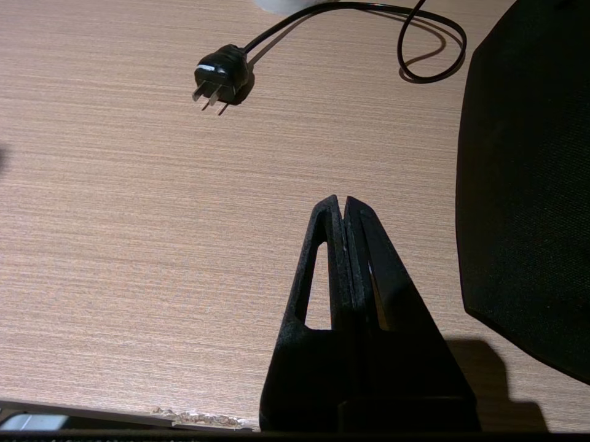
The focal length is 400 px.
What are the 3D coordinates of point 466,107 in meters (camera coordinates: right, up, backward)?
(0.118, 0.078, -0.267)

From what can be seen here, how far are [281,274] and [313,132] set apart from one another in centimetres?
10.8

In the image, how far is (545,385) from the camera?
0.594 feet

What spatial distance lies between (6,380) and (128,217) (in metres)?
0.095

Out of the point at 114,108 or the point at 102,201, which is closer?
the point at 102,201

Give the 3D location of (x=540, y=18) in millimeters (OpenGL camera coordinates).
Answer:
(136, 112, -213)

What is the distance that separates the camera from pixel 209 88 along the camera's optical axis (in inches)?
10.97

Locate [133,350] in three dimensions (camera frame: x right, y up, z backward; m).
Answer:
(-0.076, -0.061, -0.188)

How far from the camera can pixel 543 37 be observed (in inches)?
7.90

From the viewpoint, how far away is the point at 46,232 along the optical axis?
0.732 feet

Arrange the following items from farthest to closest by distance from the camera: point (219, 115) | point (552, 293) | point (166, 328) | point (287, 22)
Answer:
1. point (287, 22)
2. point (219, 115)
3. point (166, 328)
4. point (552, 293)

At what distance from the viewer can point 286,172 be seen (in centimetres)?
25.0

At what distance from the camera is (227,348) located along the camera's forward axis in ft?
0.620

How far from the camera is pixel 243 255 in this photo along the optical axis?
21.7cm

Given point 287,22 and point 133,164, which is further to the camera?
point 287,22

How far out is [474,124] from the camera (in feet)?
0.783

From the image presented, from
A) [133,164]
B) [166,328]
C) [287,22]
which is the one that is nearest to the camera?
[166,328]

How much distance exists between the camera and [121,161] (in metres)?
0.253

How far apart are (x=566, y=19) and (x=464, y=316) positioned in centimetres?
15.3

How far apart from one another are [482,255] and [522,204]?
3.3 centimetres

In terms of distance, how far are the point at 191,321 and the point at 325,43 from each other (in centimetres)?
25.1

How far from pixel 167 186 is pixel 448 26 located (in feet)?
0.932

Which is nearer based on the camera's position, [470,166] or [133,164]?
[470,166]
